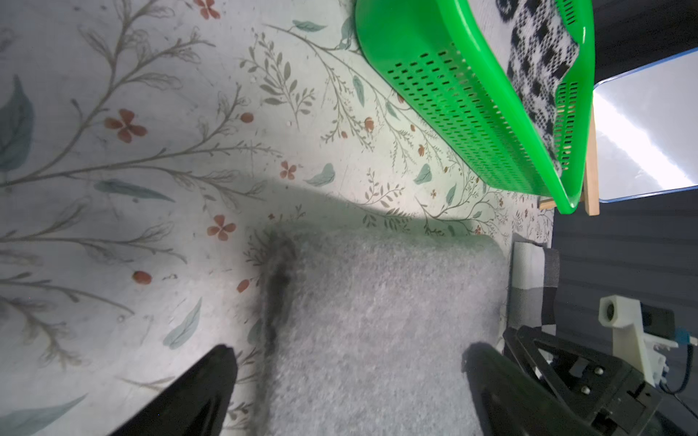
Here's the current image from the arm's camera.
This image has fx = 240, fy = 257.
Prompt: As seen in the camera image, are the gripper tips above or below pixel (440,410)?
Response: The gripper tips appear above pixel (440,410) in the camera image.

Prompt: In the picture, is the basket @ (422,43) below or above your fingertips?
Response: In the picture, the basket @ (422,43) is above the fingertips.

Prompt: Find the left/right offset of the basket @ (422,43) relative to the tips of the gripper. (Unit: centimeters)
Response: Lining my fingers up with the basket @ (422,43) takes a sideways move of 4.8 centimeters right.

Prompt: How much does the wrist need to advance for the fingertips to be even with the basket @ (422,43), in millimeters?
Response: In the gripper's forward direction, the gap from the tips to the basket @ (422,43) measures 126 millimeters.

